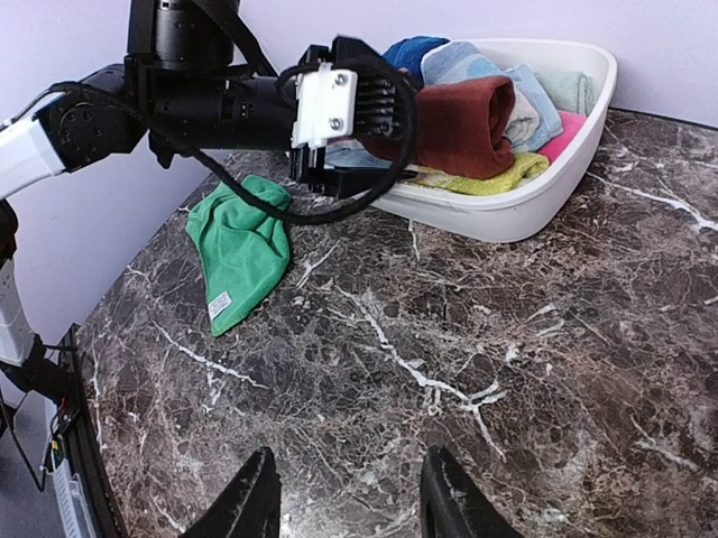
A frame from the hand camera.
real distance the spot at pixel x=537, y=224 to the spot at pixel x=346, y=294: 190 mm
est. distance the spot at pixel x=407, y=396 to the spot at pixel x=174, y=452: 258 mm
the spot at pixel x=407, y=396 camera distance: 279 mm
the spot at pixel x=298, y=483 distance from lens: 270 mm
